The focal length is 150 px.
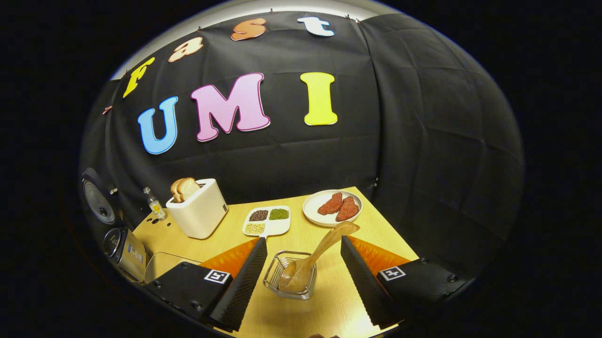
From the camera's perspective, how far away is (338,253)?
1.021 ft

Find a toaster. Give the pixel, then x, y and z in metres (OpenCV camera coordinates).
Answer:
(197, 213), at (-0.329, 0.148, 0.371)

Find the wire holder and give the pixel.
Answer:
(272, 276)

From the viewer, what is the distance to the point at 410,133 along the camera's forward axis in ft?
2.003

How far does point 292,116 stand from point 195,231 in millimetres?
653

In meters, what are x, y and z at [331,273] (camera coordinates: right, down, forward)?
(0.063, 0.253, 0.254)

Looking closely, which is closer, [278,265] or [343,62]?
[278,265]

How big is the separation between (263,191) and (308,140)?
359mm

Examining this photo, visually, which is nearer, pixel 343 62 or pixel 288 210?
pixel 288 210

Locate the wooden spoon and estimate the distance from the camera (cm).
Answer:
(312, 260), 19.9 cm

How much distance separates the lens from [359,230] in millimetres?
374

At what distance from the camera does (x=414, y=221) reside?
0.644 meters

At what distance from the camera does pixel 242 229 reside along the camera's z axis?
444 mm

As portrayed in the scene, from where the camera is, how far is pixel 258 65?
1.655 feet

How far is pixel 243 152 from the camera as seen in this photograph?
63.3 centimetres

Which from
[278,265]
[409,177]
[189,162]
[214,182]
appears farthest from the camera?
[409,177]

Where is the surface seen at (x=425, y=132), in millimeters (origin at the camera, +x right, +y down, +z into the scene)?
(596, -220, 523)

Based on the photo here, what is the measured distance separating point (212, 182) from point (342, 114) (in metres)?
0.689

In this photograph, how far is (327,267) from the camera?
0.906ft

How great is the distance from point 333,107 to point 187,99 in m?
0.725
